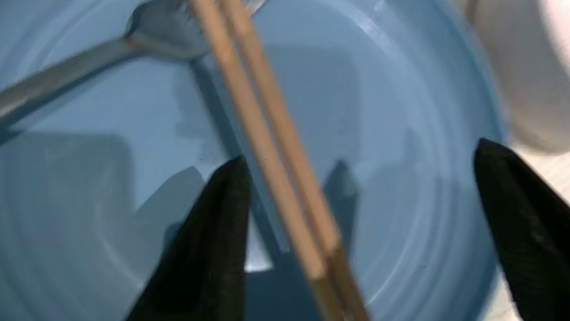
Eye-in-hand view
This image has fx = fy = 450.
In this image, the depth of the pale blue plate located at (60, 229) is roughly fifteen centimetres.
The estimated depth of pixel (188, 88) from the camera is seventeen centimetres.
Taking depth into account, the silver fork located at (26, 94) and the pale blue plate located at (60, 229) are four centimetres apart.
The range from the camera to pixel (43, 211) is fifteen centimetres.
